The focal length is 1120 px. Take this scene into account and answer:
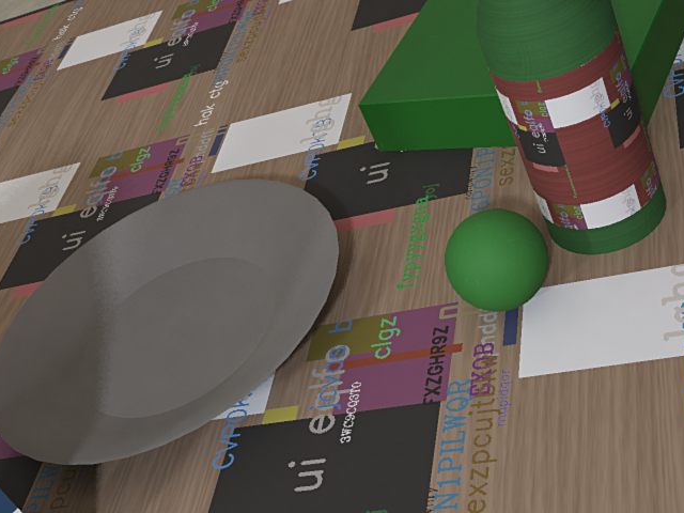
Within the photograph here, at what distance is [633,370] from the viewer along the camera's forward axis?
42.3 centimetres

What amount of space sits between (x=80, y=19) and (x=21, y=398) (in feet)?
1.585

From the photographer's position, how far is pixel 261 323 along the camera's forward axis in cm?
52.4

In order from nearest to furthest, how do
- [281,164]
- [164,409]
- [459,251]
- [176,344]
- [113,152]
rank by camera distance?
[459,251] < [164,409] < [176,344] < [281,164] < [113,152]

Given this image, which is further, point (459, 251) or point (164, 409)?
point (164, 409)

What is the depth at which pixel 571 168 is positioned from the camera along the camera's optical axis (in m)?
0.449

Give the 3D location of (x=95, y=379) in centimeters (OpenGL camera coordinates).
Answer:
(-12.0, -6.0, -54.2)

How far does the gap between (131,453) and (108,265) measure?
159 millimetres

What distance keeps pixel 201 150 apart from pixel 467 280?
0.277 metres

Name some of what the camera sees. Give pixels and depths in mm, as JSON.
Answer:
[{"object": "ball", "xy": [496, 260], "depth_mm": 445}, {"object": "plate", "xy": [162, 322], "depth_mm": 556}]

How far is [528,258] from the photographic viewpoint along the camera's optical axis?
44.7cm

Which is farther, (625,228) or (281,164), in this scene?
(281,164)

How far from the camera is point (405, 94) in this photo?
57.0cm

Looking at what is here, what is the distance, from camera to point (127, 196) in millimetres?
674

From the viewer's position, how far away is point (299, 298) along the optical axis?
513 millimetres

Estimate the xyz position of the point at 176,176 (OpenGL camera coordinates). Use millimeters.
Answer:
(-99, 48, -668)

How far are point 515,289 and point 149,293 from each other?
0.215m

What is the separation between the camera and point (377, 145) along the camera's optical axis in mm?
599
